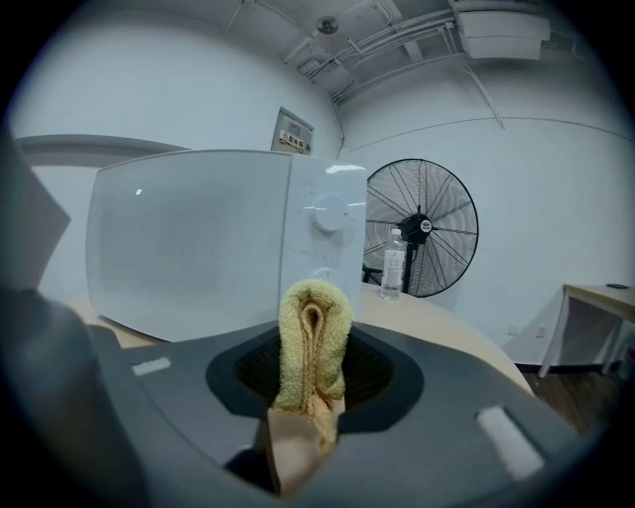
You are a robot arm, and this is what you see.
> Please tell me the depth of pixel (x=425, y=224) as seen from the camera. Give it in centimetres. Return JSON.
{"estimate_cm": 71.5}
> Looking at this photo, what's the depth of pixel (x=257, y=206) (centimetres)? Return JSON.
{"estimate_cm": 14.5}
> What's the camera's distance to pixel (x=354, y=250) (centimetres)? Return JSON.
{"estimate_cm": 16.3}
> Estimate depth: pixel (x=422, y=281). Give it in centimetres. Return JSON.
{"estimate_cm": 74.4}
